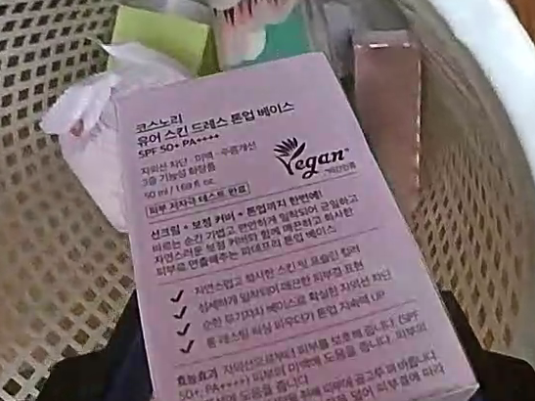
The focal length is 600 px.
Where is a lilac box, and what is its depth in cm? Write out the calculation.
Location: (277, 261)
Endpoints: (138, 300), (412, 237)
Apparent span = √((412 - 138)² + (300 - 237)²) = 281 px
Physical span ≈ 4.8 cm
Depth = focal length · physical span / apparent span = 600 · 4.8 / 281 = 10.2 cm
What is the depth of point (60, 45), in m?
0.275
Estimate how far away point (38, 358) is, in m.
0.243
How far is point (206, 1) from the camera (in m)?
0.283
